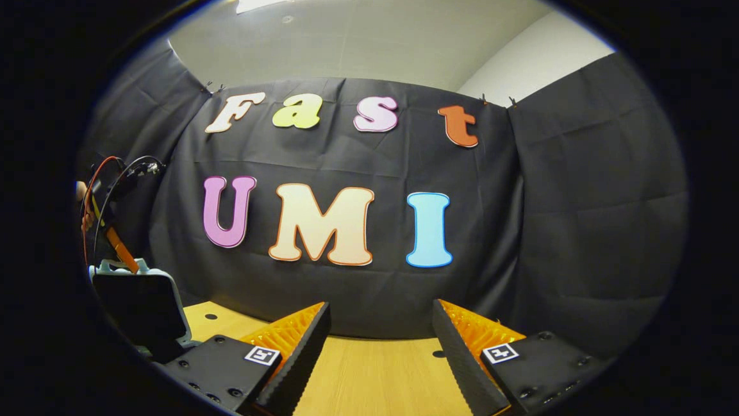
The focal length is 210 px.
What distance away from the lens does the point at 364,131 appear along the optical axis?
0.396 meters

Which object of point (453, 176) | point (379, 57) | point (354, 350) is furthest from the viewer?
point (379, 57)

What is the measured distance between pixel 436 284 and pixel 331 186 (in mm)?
274

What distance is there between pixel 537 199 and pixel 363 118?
442mm

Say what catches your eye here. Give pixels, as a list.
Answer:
- upright lid [140, 306]
- table [383, 374]

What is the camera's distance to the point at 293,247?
1.059 feet

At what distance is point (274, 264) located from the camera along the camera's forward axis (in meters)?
0.316

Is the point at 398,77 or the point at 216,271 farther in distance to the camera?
the point at 398,77

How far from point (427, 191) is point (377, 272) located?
18.8 centimetres

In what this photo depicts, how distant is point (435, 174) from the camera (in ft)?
1.246

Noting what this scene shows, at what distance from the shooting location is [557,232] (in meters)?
0.283

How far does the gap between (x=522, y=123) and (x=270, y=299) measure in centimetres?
76.2

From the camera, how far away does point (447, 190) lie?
1.221 ft

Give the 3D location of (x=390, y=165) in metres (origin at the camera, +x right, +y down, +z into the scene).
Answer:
(0.039, -0.092, 0.377)

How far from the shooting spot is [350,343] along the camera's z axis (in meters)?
0.302

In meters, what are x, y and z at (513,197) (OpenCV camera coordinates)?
(0.330, -0.029, 0.387)

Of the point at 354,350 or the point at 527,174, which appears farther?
the point at 527,174

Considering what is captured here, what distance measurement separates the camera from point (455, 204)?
36.6cm
